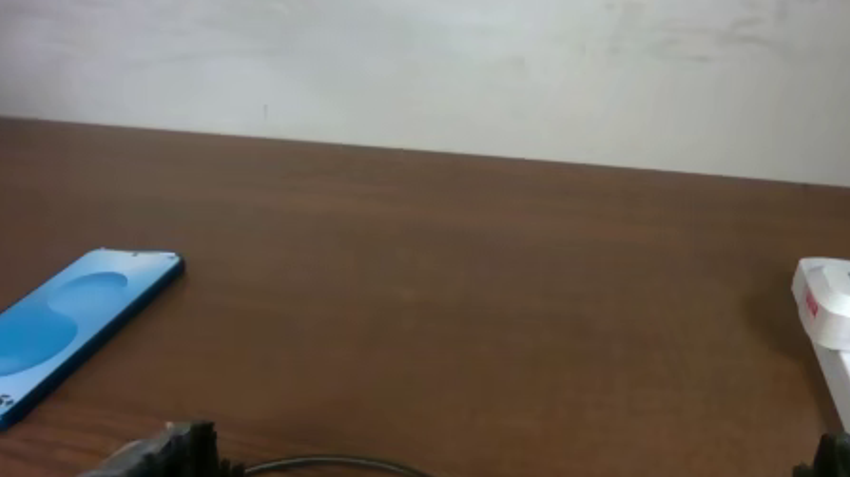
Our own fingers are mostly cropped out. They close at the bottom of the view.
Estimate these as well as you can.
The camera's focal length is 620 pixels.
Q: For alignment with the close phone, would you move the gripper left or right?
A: left
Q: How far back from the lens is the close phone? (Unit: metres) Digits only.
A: 0.333
